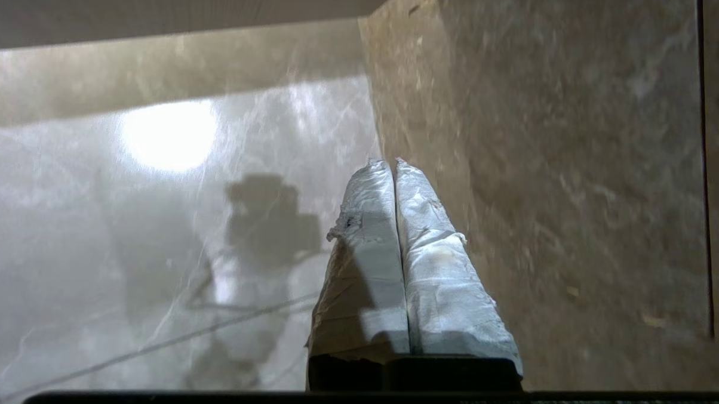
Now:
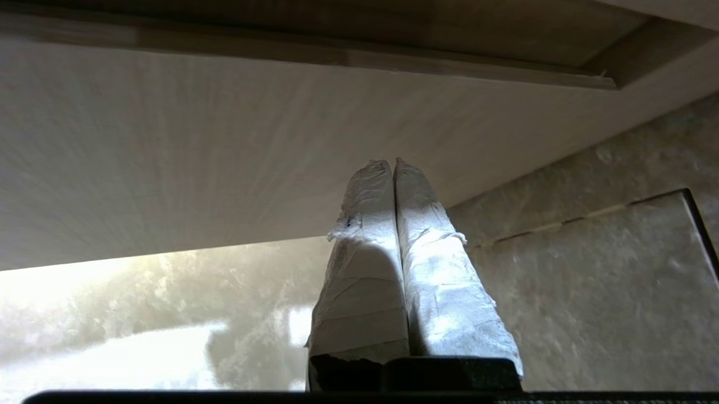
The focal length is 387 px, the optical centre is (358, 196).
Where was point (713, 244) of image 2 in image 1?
out of view
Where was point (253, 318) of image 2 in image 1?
[269, 78]
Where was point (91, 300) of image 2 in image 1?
[118, 55]
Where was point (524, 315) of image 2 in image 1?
[516, 19]
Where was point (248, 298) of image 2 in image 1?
[262, 60]
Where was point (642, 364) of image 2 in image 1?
[608, 25]
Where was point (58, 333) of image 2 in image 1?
[98, 83]
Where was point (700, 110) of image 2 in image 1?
out of view
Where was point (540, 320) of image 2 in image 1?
[529, 18]
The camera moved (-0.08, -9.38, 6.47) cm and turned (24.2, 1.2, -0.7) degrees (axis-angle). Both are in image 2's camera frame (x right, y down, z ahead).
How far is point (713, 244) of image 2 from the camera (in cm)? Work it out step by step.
In image 1: out of view, so can't triangulate
Estimated depth ~ 18.8 cm
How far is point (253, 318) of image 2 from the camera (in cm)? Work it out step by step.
In image 1: (269, 78)
Lens distortion: small
Corrected for the turn = (269, 78) rotated by (-24.2, -1.2, 0.7) degrees = (264, 244)
Shift in y = 244 - 318 = -74 px
Pixels from centre = 244 - 196 = 48 px
Depth = (focal length * move down - pixels from centre * move ahead) / shift = (387 * (-9.38) - 48 * 6.47) / (-74) = (-3630.06 - 310.56) / (-74) = -3940.62 / (-74) = 53.3 cm
